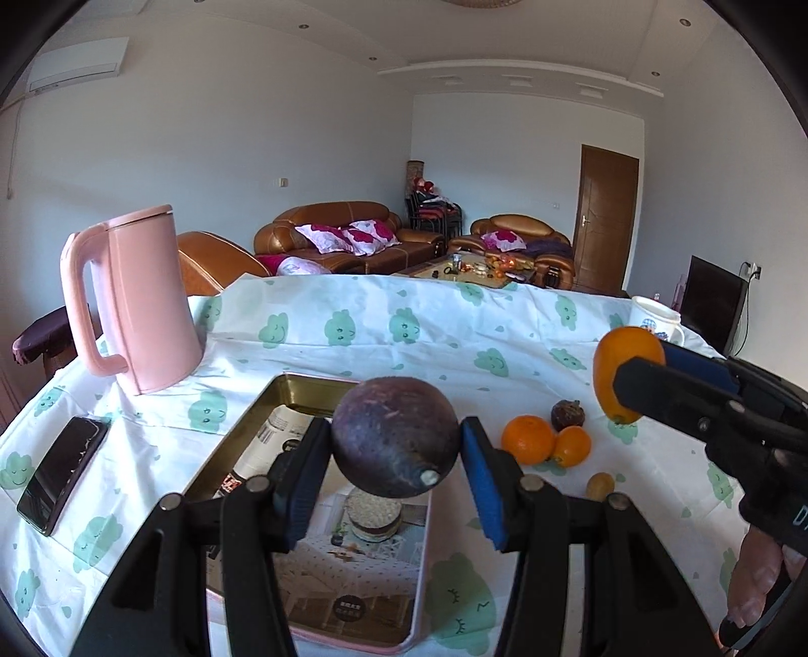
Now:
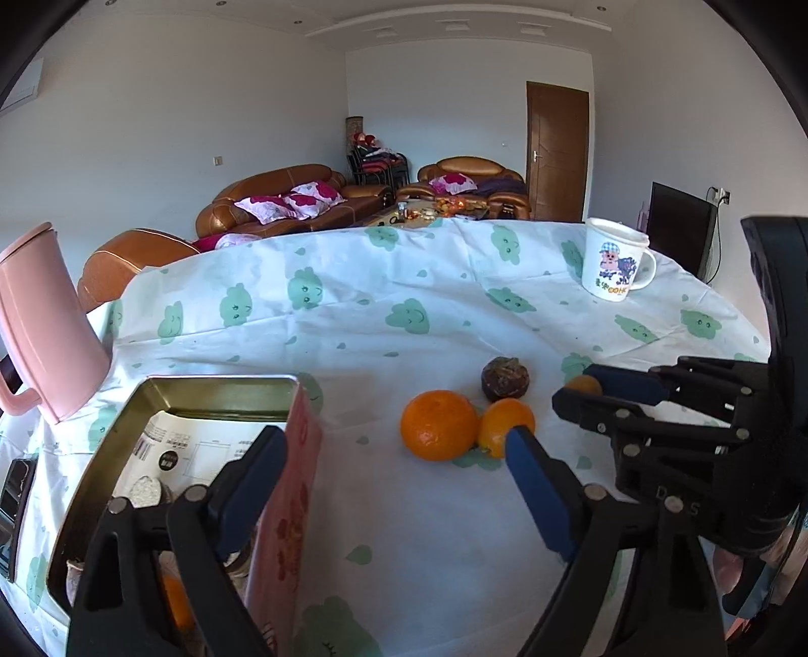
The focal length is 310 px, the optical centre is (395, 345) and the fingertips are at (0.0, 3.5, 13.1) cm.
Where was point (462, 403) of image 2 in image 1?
[546, 425]
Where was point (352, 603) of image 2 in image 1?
[471, 558]
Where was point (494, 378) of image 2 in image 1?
[562, 413]
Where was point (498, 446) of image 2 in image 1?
[568, 456]
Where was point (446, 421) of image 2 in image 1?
[537, 435]
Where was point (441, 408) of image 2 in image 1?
[534, 426]
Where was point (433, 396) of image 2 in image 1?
[526, 418]
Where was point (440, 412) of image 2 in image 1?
[533, 429]
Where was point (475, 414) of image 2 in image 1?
[552, 435]
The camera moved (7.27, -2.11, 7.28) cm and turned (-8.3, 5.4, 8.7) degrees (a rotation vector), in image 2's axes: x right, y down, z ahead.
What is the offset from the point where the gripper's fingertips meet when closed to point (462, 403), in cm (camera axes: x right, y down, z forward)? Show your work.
In image 1: (546, 425)
Lens distortion: too large to triangulate
Depth ≈ 18.1 cm
Right of the camera ≈ 4.1 cm
Down from the camera ≈ 3.5 cm
From the fingertips = (right, down, depth) - fingertips = (4.1, 3.5, 18.1) - (0.0, 3.5, 13.1) = (4.1, 0.0, 5.0) cm
Is that point where the fingertips would close? no
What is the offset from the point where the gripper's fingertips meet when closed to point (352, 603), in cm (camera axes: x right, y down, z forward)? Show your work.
In image 1: (471, 558)
Lens distortion: too large to triangulate
Depth ≈ 11.2 cm
Right of the camera ≈ -2.1 cm
Down from the camera ≈ 12.7 cm
From the fingertips = (right, down, depth) - fingertips = (-2.1, 12.7, 11.2) - (0.0, 3.5, 13.1) = (-2.1, 9.2, -1.9) cm
Is that point where the fingertips would close? no
